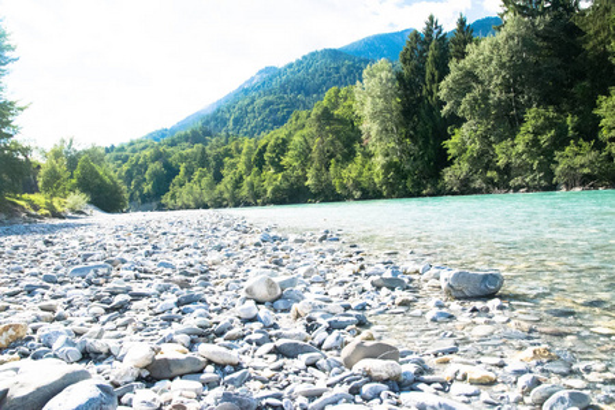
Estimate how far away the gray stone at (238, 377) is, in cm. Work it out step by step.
Edges: (224, 384), (250, 373)
True size ~ 17.4 cm
Size in the image = sqrt((250 - 224)**2 + (384 - 373)**2) = 28 px
Focal length ~ 350 px
Depth = focal length * true size / size in the image = 350 * 17.4 / 28 = 217.5 cm
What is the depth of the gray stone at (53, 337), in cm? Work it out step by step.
Edges: (38, 339), (74, 333)
True size ~ 29.5 cm
Size in the image = sqrt((74 - 38)**2 + (339 - 333)**2) = 36 px
Depth = focal length * true size / size in the image = 350 * 29.5 / 36 = 286.8 cm
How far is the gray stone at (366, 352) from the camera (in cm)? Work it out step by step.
Edges: (341, 357), (397, 348)
True size ~ 38.9 cm
Size in the image = sqrt((397 - 341)**2 + (357 - 348)**2) = 57 px
Depth = focal length * true size / size in the image = 350 * 38.9 / 57 = 238.9 cm
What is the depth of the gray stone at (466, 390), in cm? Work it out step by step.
Edges: (449, 390), (480, 391)
True size ~ 17.8 cm
Size in the image = sqrt((480 - 449)**2 + (391 - 390)**2) = 31 px
Depth = focal length * true size / size in the image = 350 * 17.8 / 31 = 201.0 cm
